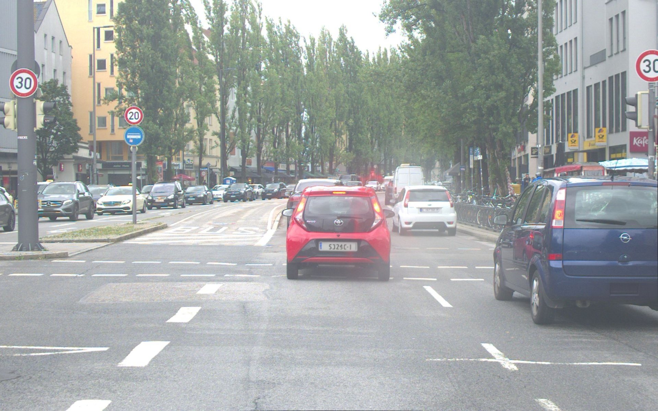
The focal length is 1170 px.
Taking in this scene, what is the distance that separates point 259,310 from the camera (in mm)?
13762

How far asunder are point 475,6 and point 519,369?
55507 millimetres

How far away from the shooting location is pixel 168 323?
1255cm

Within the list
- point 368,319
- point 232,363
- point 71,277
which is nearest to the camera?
point 232,363

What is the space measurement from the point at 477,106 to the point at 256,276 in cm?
4672

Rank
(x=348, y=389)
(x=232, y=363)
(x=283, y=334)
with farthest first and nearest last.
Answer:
(x=283, y=334), (x=232, y=363), (x=348, y=389)

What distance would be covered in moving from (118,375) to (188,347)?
1.71 m

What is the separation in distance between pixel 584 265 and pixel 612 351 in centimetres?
107

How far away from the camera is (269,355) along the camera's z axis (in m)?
10.2

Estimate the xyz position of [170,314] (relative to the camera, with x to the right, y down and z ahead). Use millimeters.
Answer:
(-1781, 1284, 13422)

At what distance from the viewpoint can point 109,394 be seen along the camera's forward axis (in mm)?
8380

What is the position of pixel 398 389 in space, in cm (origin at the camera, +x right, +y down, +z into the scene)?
(53, 138, 868)

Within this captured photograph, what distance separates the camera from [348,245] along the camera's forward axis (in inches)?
693

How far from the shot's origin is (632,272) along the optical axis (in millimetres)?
11655

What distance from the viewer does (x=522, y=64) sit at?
61671 millimetres

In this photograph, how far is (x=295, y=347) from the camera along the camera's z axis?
35.0 feet

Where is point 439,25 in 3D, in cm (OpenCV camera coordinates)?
(642, -997, 6696)

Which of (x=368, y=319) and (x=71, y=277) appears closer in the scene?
(x=368, y=319)

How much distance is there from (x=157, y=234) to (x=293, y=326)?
1880 cm

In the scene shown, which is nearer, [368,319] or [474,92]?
[368,319]

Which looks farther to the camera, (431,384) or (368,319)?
(368,319)

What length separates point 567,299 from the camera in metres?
11.8

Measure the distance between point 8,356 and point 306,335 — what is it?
2.94m
